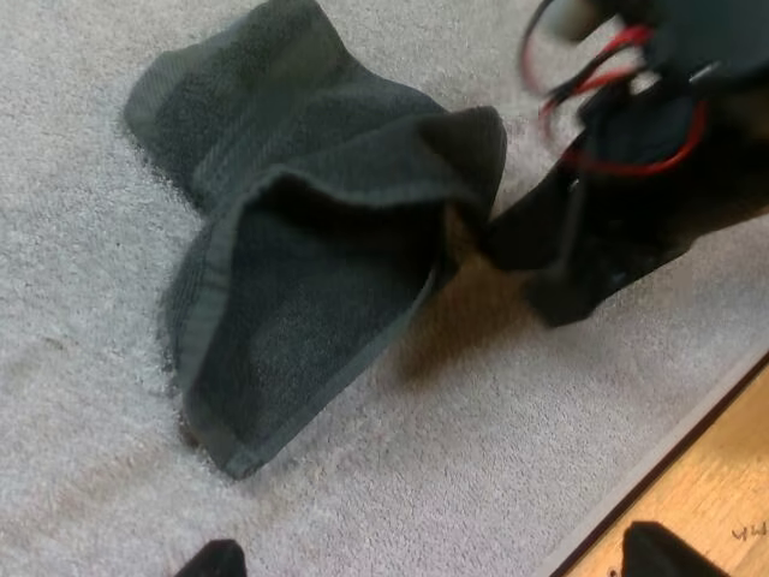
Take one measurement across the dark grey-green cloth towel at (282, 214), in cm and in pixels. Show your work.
True size ≈ 17.4 cm
Edges: (143, 75), (399, 331)
Apparent size = √((399 − 143)² + (331 − 75)²) = 362 px
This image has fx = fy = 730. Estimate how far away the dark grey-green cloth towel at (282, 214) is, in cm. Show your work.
Depth = focal length × true size / apparent size = 730 × 17.4 / 362 = 35.1 cm
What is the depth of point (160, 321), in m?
0.317
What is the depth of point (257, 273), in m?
0.335
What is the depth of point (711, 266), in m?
0.441
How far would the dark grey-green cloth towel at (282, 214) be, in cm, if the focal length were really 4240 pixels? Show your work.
Depth = focal length × true size / apparent size = 4240 × 17.4 / 362 = 203.8 cm
